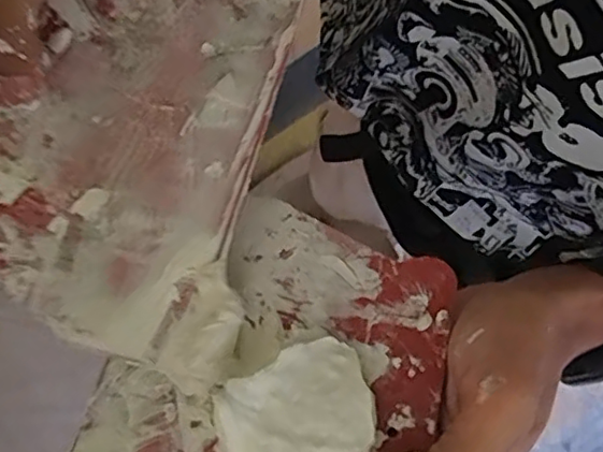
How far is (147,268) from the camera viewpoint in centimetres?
25.9

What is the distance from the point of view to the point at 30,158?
0.27m

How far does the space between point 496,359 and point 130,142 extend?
6.58 inches

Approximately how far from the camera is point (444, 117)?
0.37 meters

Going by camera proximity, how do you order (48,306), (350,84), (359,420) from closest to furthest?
(359,420)
(48,306)
(350,84)

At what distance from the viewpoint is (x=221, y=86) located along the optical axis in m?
0.27

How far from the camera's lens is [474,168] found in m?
0.36

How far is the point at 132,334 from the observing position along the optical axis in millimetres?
255

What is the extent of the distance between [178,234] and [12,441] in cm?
20.2

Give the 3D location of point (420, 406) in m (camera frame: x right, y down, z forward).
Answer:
(0.045, 0.067, 0.241)

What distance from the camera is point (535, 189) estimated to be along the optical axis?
349mm

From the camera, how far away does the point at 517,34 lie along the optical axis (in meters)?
0.28

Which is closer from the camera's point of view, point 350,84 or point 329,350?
point 329,350

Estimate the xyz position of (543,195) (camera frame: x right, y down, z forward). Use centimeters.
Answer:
(13.6, -1.7, 35.0)

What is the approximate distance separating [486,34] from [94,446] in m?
0.24

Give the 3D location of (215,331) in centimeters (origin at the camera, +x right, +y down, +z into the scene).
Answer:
(-3.2, 3.9, 24.5)

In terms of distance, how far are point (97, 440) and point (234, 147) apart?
0.409 ft

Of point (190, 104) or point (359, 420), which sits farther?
point (190, 104)

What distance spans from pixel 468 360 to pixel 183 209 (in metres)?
0.12

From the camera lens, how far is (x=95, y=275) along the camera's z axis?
0.852ft

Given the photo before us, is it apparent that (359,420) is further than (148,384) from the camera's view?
No

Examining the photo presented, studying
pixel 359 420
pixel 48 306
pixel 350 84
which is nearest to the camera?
pixel 359 420

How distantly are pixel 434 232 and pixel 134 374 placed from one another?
0.942 ft
